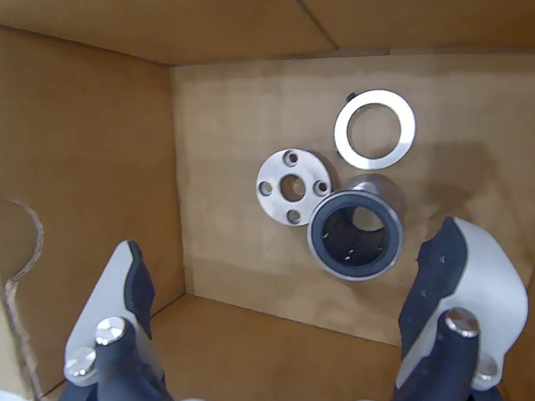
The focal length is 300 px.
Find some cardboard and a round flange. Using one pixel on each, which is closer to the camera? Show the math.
Cardboard: pixel (495, 119), depth ~ 17.3 cm
Round flange: pixel (293, 179), depth ~ 22.8 cm
Compare the depths: 17.3 < 22.8
Closer to the camera: cardboard
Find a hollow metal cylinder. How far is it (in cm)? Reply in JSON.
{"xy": [355, 237], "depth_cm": 18.7}
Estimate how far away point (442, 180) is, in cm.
19.4
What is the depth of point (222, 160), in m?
0.260
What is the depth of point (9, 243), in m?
0.167
